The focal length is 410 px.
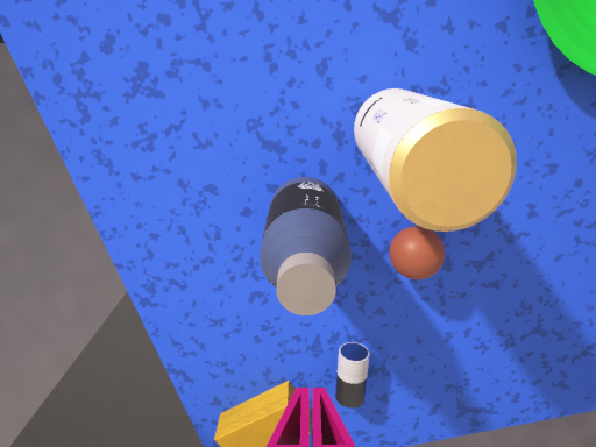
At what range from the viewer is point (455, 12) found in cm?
26.7

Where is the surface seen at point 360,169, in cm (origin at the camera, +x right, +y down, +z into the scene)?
(4.6, -4.0, 30.6)

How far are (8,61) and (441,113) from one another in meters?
0.906

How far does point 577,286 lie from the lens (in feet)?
1.117

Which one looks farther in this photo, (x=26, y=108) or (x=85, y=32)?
(x=26, y=108)

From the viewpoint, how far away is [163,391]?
1.305m

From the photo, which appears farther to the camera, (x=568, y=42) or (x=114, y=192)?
(x=114, y=192)

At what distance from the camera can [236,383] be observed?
0.381 m

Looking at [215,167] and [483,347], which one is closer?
[215,167]

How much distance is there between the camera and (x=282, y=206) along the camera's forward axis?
10.14 inches

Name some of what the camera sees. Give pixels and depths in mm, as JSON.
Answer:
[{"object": "block", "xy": [254, 418], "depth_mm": 360}, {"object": "battery", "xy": [352, 375], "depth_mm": 344}, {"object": "can", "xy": [437, 157], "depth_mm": 167}, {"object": "bottle", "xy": [305, 246], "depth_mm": 218}, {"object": "ball", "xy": [417, 253], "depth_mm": 289}]

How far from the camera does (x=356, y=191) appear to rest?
312 mm

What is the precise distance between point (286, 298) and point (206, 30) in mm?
185

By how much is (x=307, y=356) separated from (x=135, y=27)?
0.291 metres

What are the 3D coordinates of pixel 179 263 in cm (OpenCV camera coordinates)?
(-9.6, 3.3, 33.6)

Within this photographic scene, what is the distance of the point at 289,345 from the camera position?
36.4 cm

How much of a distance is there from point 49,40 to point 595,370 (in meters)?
0.513

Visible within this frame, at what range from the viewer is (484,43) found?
274mm
